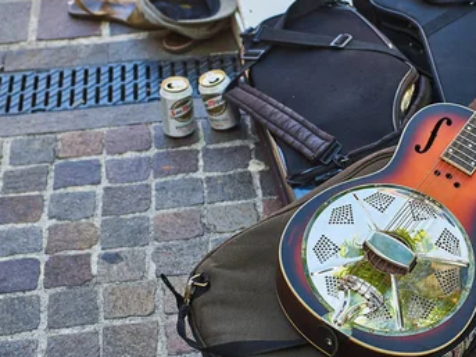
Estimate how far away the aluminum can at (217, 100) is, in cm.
287.7
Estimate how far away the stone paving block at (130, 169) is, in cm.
284.2
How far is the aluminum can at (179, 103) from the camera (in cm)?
284.8
